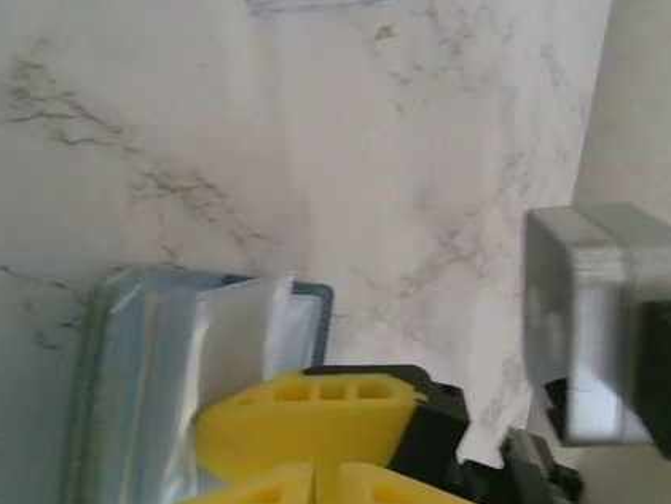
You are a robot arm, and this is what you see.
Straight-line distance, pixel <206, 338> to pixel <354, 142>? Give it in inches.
About 4.0 inches
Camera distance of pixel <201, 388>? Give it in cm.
About 16.6 centimeters
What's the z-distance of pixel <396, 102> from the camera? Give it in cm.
About 25.3 centimeters
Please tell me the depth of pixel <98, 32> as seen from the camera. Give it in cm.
About 13.2 centimeters
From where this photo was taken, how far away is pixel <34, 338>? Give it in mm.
About 128 millimeters
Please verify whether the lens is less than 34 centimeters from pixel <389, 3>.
Yes
